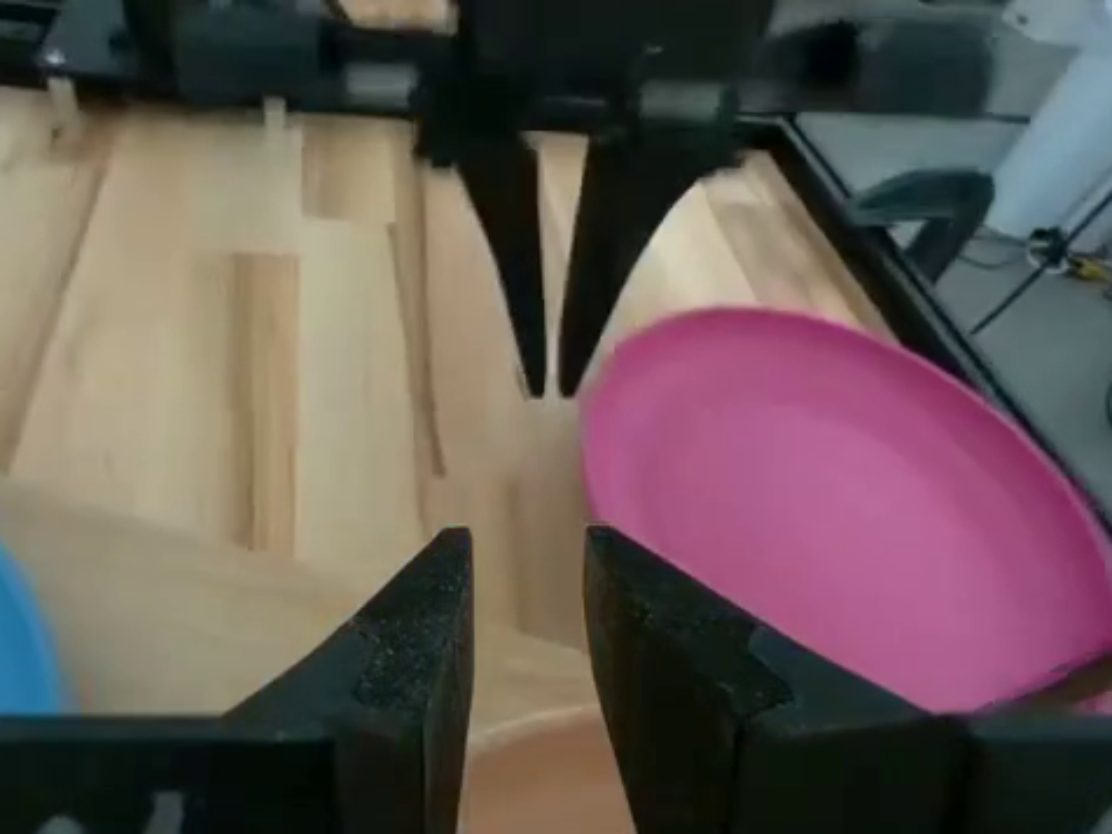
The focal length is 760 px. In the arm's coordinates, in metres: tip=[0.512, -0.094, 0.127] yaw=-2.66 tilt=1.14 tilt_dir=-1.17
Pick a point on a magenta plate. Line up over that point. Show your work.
Magenta plate: pixel (844, 505)
Spot straight below the gripper: (428, 824)
Offset right in the image ≈ 0.162 m
Offset up in the image ≈ 0.122 m
Image right, in the arm's axes = (cos(yaw), sin(yaw)) = (cos(-2.66), sin(-2.66)) = (-0.886, -0.463)
Image up, in the arm's axes = (-sin(yaw), cos(yaw)) = (0.463, -0.886)
Move = offset right * image right + offset up * image up = 0.162 * (-0.886, -0.463) + 0.122 * (0.463, -0.886) = (-0.087, -0.183) m
New position = tip + move = (0.512, -0.094) + (-0.087, -0.183) = (0.425, -0.277) m
Distance to move = sqrt((-0.087)^2 + (-0.183)^2) = 0.203 m
Lined up before moving (within 0.02 m)? 0.203 >= 0.02, so no
